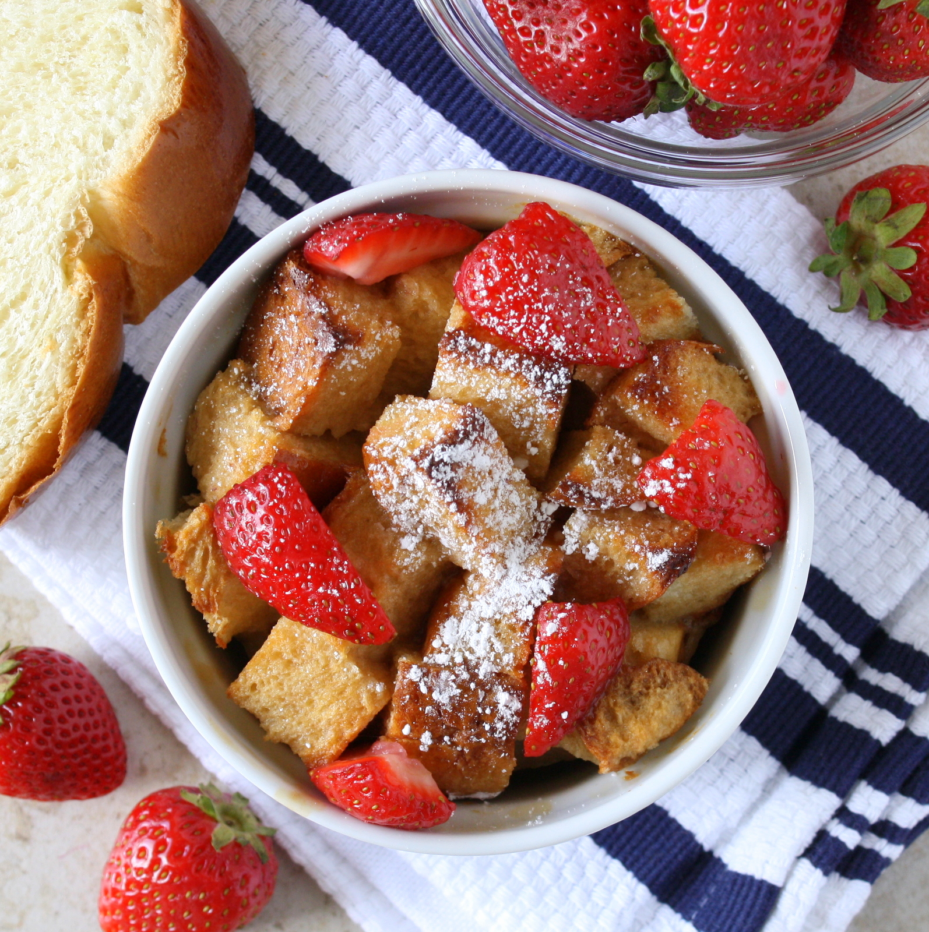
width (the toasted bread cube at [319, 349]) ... 26 millimetres
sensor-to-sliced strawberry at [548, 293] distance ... 235 millimetres
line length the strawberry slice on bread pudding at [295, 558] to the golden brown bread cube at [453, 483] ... 28 millimetres
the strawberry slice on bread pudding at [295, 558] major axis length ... 33 millimetres
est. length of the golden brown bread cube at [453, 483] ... 33 millimetres
